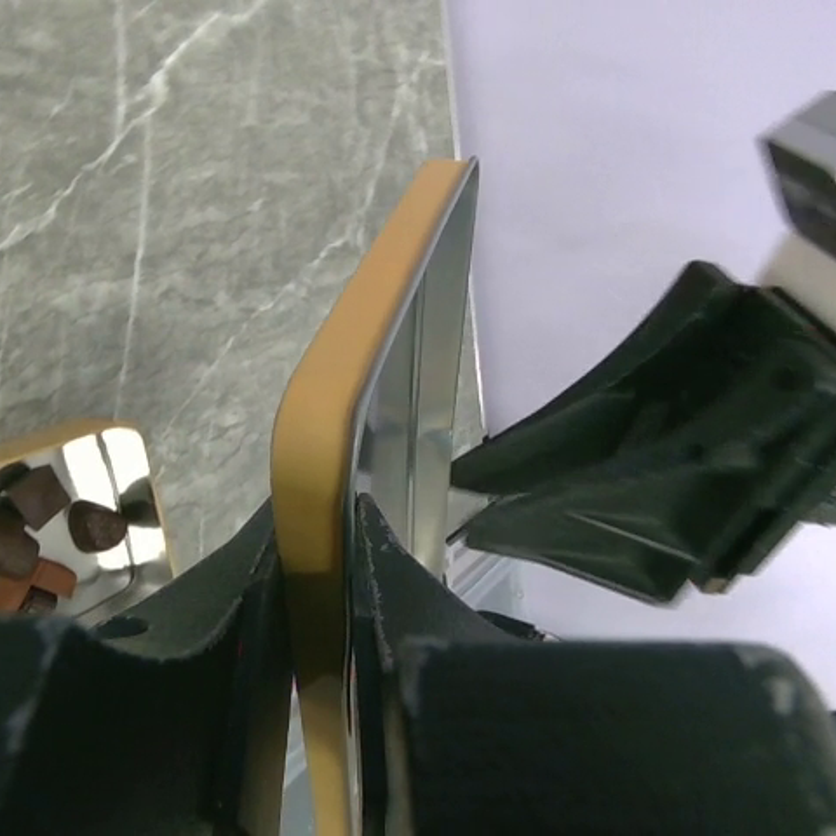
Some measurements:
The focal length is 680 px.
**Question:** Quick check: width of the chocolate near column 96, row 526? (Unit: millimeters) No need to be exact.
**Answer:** 33

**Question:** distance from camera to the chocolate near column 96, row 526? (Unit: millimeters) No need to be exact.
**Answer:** 396

